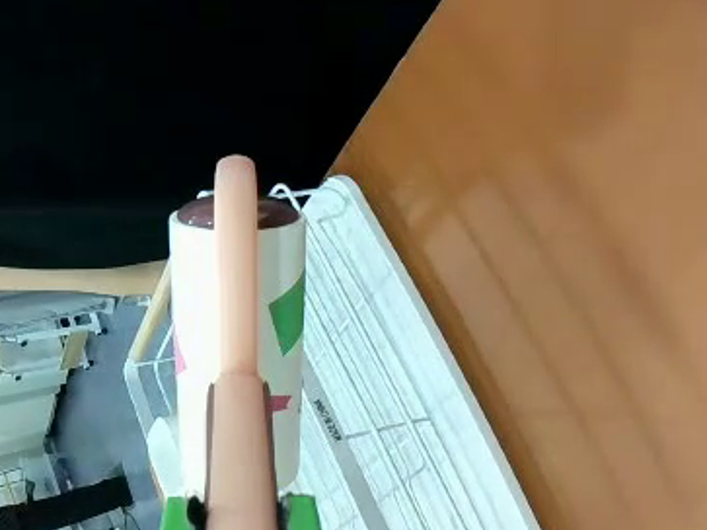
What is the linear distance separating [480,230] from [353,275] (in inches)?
5.12

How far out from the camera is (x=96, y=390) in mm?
4513

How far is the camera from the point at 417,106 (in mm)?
544

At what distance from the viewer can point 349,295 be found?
0.60 meters

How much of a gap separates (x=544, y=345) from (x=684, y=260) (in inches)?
4.86

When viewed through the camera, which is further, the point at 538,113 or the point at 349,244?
the point at 349,244

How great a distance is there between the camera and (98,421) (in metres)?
4.53

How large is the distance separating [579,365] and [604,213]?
0.10 metres

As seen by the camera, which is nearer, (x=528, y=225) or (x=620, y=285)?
(x=620, y=285)

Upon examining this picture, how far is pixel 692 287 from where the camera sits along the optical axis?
0.38 meters

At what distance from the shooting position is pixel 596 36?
1.344 feet

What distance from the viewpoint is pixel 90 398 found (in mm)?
4637

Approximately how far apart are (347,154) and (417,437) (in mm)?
249

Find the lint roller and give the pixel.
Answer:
(236, 291)

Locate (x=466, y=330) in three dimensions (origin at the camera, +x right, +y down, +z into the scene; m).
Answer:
(0.085, 0.048, 0.529)

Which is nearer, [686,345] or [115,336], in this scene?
[686,345]

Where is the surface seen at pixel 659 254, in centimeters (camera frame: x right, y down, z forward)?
(18.2, -1.0, 39.6)

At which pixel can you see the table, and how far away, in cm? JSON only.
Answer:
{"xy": [670, 320], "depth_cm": 39.2}

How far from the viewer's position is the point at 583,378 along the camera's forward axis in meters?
0.45
